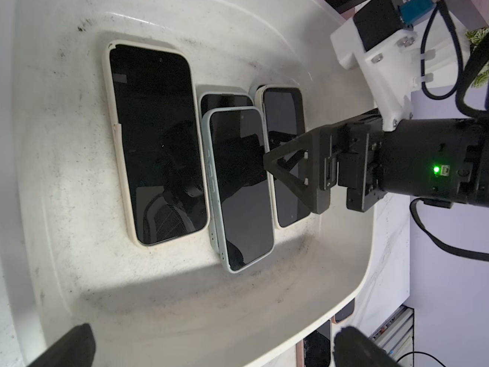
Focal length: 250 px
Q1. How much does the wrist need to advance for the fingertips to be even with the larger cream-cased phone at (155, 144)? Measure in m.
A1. 0.144 meters

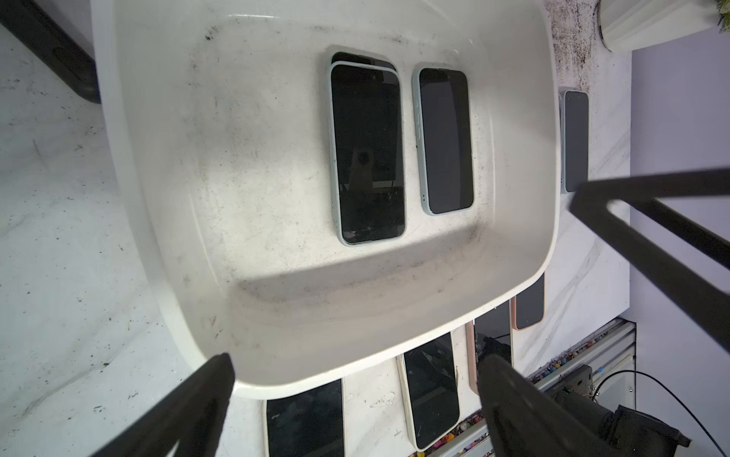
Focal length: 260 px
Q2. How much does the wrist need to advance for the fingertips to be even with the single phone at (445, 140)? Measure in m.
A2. 0.241 meters

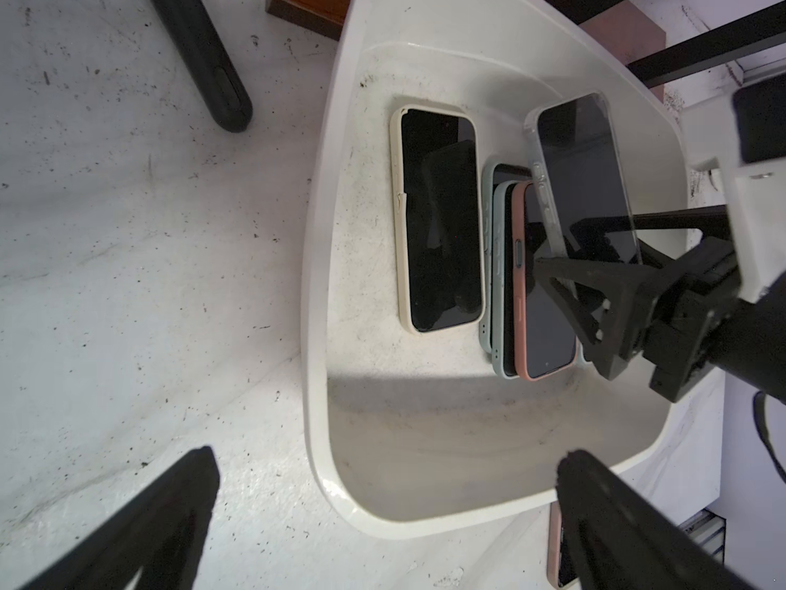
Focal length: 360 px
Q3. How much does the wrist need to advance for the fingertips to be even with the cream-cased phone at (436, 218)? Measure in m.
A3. 0.187 meters

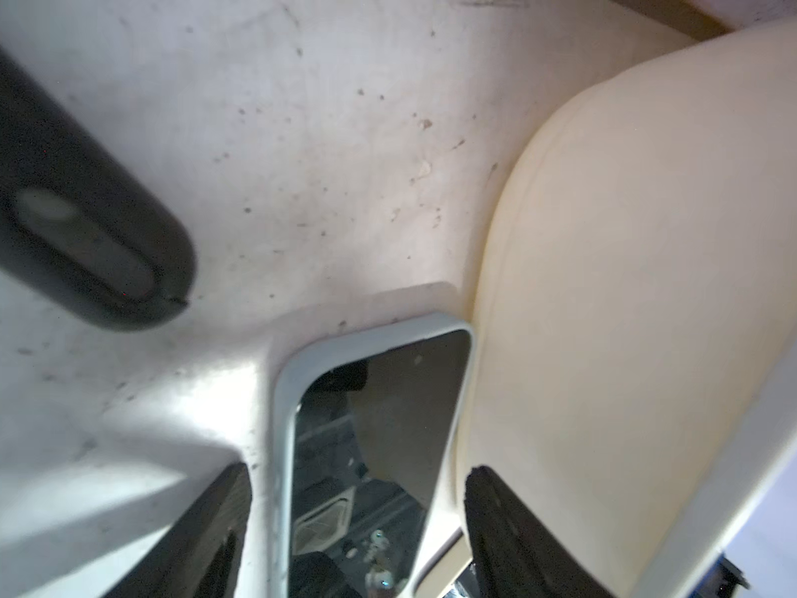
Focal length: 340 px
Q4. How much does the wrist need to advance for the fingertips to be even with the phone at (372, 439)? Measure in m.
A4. 0.017 meters

